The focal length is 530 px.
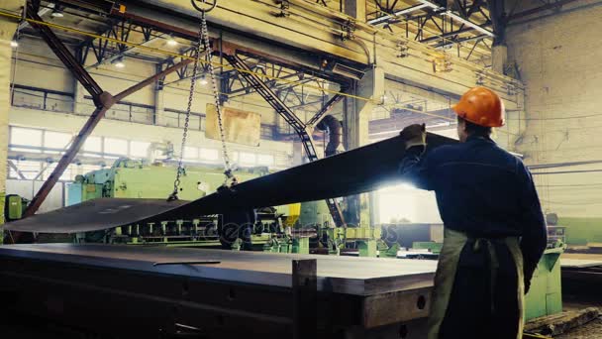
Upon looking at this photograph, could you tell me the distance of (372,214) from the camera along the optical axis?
11.7 meters

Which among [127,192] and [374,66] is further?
[374,66]

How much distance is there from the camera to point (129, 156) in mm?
18484

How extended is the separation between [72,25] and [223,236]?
12.6 meters

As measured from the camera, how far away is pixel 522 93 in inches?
612

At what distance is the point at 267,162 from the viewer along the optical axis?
896 inches

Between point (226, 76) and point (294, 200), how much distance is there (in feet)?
57.7

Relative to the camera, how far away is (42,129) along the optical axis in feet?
55.4

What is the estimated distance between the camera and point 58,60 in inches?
690

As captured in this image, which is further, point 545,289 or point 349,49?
point 349,49

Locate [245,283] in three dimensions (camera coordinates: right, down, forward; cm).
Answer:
(-24, 49, 224)

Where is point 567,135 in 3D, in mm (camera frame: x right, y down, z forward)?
(7406, -948, 14578)

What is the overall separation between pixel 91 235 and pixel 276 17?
4.91m

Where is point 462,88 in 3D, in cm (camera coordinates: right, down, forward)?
(435, -217, 1411)

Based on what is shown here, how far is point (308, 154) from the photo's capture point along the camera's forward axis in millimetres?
11078

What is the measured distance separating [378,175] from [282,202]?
88cm

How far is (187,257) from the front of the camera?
316cm

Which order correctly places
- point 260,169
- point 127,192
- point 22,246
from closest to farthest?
point 22,246 → point 127,192 → point 260,169

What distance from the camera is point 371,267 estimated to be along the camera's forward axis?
2578 mm

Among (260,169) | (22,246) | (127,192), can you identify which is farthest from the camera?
(260,169)

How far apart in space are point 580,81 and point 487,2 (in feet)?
11.0

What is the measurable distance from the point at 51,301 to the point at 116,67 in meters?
16.5

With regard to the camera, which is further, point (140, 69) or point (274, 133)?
point (274, 133)
